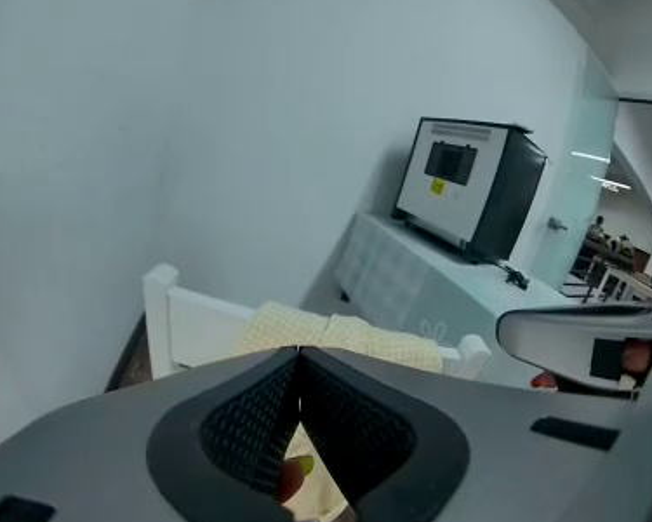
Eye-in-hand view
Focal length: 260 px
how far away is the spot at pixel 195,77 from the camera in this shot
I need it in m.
Approx. 0.814 m
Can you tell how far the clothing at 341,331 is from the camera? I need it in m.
Approx. 0.246 m
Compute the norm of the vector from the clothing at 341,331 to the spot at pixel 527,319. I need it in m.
Approx. 0.154 m
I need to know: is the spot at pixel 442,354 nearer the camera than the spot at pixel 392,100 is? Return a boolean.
True
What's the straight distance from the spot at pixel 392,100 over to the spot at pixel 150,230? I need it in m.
Approx. 1.243 m
